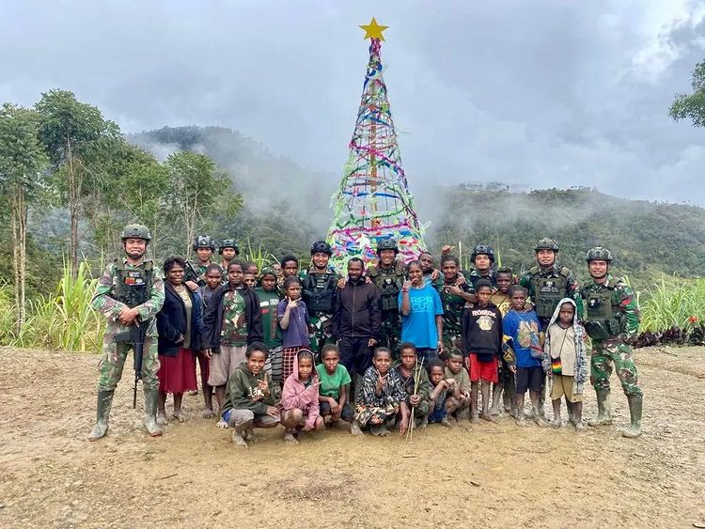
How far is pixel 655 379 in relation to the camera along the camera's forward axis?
819 centimetres

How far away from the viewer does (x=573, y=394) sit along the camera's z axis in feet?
16.6

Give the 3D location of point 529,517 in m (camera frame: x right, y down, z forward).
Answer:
(1.15, 1.65, 3.27)

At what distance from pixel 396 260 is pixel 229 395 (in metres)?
2.26

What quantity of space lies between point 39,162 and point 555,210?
1927 inches

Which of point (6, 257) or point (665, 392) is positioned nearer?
point (665, 392)

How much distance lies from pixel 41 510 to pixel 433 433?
325 centimetres

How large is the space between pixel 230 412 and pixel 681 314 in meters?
11.7

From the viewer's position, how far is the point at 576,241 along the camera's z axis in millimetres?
42031

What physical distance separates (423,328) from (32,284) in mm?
16249

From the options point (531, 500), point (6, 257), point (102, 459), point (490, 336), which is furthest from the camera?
point (6, 257)

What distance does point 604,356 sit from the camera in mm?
5121

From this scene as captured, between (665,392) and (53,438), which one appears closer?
(53,438)

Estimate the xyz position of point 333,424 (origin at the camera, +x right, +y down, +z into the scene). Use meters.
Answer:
(-0.19, 1.60, 5.02)

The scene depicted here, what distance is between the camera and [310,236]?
43.8 meters

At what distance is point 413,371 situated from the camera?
5.00m

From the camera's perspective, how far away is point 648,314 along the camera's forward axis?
12.5 meters

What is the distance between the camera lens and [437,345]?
5.36 meters

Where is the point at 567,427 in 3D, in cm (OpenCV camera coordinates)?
(221, 169, 516)

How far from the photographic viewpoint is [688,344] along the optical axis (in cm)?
1097

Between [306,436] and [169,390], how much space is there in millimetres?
1556

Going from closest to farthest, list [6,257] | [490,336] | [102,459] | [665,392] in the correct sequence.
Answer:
1. [102,459]
2. [490,336]
3. [665,392]
4. [6,257]
